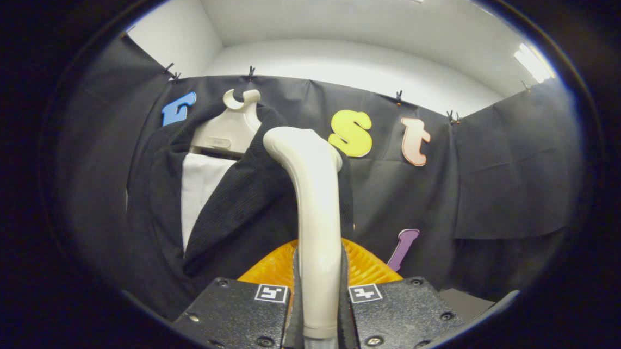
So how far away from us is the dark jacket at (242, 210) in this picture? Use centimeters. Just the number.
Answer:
18.9
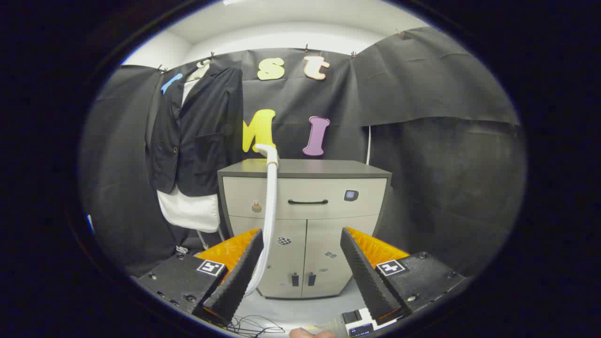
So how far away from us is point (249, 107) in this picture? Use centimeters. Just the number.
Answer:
84.4
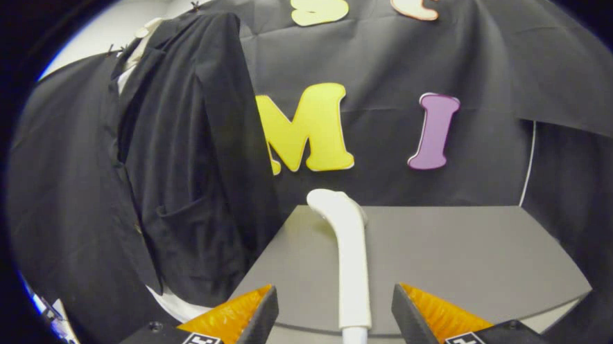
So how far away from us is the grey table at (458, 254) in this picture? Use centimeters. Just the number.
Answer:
25.8
